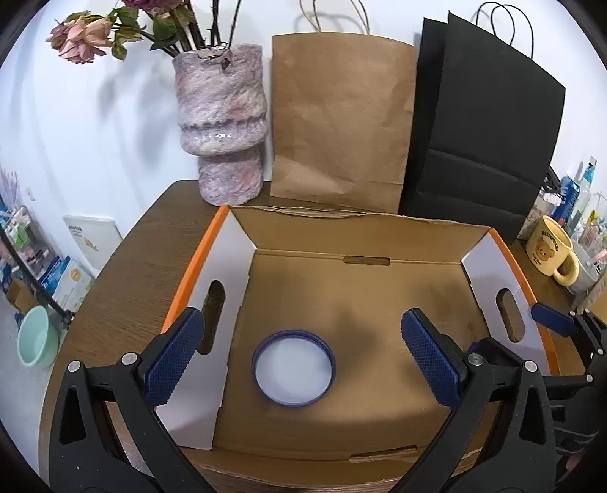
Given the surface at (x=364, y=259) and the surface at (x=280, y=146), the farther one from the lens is the surface at (x=280, y=146).
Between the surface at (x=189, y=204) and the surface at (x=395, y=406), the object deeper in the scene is the surface at (x=189, y=204).
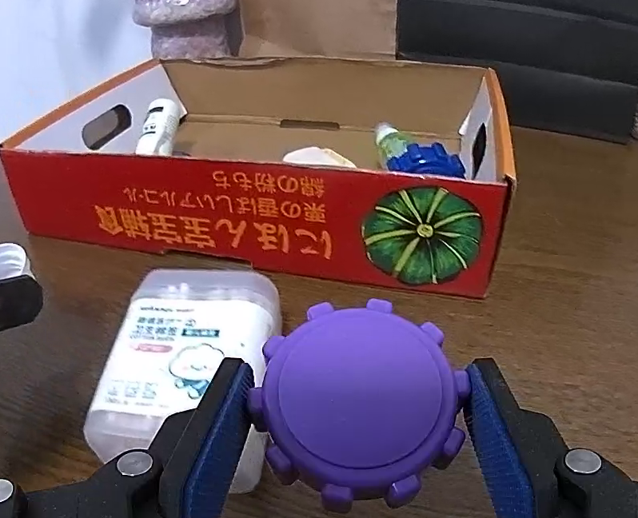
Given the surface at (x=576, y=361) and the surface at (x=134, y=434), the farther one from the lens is the surface at (x=576, y=361).
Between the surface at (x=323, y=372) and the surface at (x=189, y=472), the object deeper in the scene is the surface at (x=323, y=372).
